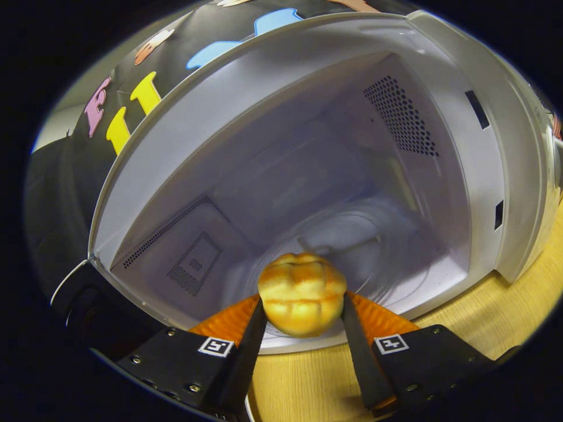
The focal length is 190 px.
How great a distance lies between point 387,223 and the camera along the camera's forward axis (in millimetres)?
212

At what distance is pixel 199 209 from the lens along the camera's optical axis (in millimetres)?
343

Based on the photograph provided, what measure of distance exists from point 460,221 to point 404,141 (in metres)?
0.076

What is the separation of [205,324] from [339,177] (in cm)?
31.6

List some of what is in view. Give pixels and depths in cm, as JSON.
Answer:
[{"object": "opened microwave", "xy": [299, 176], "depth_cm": 33.4}]

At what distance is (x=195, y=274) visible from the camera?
265mm

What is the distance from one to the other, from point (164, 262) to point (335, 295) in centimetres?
22.5

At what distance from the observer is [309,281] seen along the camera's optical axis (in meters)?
0.114

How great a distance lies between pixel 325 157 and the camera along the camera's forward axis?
30.8 cm

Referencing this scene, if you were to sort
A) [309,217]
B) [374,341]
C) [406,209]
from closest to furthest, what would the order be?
[374,341], [406,209], [309,217]

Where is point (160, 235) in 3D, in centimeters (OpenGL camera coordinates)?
(-17.2, -3.7, -23.0)

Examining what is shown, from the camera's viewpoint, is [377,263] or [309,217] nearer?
[377,263]

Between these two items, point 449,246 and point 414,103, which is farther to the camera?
point 449,246

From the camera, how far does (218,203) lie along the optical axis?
376 mm

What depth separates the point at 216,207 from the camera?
381mm

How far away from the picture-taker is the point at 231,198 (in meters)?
0.369

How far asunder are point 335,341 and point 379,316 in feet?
0.265

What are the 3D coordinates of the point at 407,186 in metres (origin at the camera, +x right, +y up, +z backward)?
(0.119, 0.028, -0.154)
